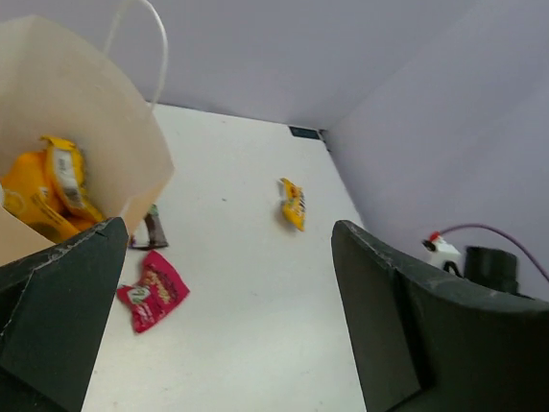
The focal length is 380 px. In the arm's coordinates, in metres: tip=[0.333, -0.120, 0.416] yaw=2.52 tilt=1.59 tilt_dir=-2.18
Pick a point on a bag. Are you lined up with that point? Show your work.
Bag: pixel (24, 80)
Spot straight below the gripper: (30, 402)
Error right in the picture ≈ -0.130 m
Error up in the picture ≈ 0.247 m
Picture right, in the arm's axes = (cos(yaw), sin(yaw)) = (cos(2.52), sin(2.52)) = (-0.813, 0.582)
Picture up, in the arm's axes = (-sin(yaw), cos(yaw)) = (-0.582, -0.813)
Move = error right × picture right + error up × picture up = -0.130 × (-0.813, 0.582) + 0.247 × (-0.582, -0.813) = (-0.038, -0.276) m
New position = tip + move = (0.333, -0.120) + (-0.038, -0.276) = (0.295, -0.396) m
Distance to move = √((-0.038)² + (-0.276)²) = 0.279 m
Lined up (within 0.02 m)? 0.279 ≥ 0.02, so no
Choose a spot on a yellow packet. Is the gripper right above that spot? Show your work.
Yellow packet: pixel (65, 166)
Spot straight below the gripper: (30, 402)
Error right in the picture ≈ -0.061 m (measured in the arm's xy plane; from this camera angle, the point appears right of the landing spot)
Error up in the picture ≈ 0.190 m
Picture right, in the arm's axes = (cos(yaw), sin(yaw)) = (cos(2.52), sin(2.52)) = (-0.813, 0.582)
Picture up, in the arm's axes = (-sin(yaw), cos(yaw)) = (-0.582, -0.813)
Move = error right × picture right + error up × picture up = -0.061 × (-0.813, 0.582) + 0.190 × (-0.582, -0.813) = (-0.061, -0.190) m
New position = tip + move = (0.333, -0.120) + (-0.061, -0.190) = (0.272, -0.310) m
Distance to move = √((-0.061)² + (-0.190)²) = 0.200 m
Lined up (within 0.02 m)? 0.200 ≥ 0.02, so no
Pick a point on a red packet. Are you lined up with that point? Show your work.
Red packet: pixel (161, 289)
Spot straight below the gripper: (30, 402)
Error right in the picture ≈ 0.119 m
Error up in the picture ≈ 0.153 m
Picture right, in the arm's axes = (cos(yaw), sin(yaw)) = (cos(2.52), sin(2.52)) = (-0.813, 0.582)
Picture up, in the arm's axes = (-sin(yaw), cos(yaw)) = (-0.582, -0.813)
Move = error right × picture right + error up × picture up = 0.119 × (-0.813, 0.582) + 0.153 × (-0.582, -0.813) = (-0.186, -0.055) m
New position = tip + move = (0.333, -0.120) + (-0.186, -0.055) = (0.147, -0.175) m
Distance to move = √((-0.186)² + (-0.055)²) = 0.194 m
Lined up (within 0.02 m)? 0.194 ≥ 0.02, so no
